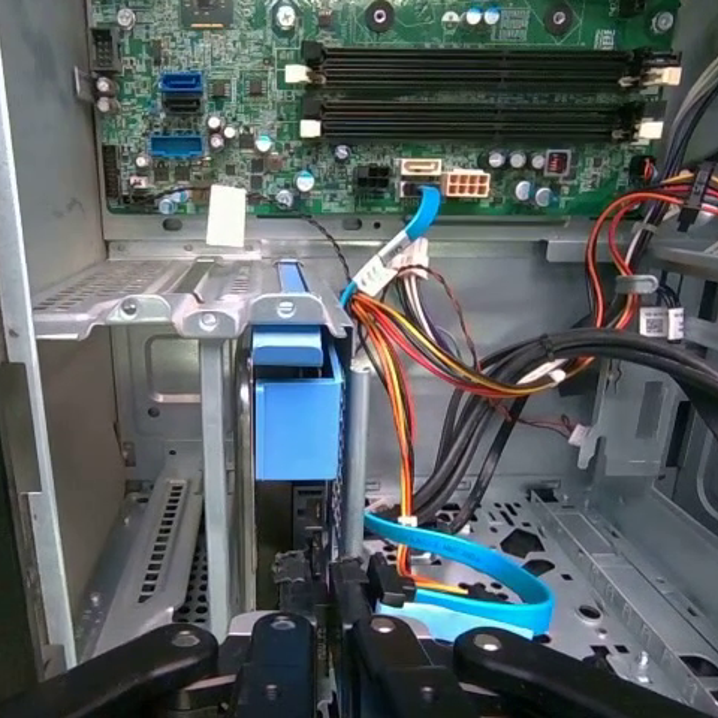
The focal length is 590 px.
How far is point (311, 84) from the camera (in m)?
0.248
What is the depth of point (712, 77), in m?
0.250
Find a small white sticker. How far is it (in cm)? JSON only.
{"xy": [229, 201], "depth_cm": 22.2}
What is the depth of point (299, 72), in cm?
23.8
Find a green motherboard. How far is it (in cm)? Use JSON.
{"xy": [241, 115], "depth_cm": 25.8}
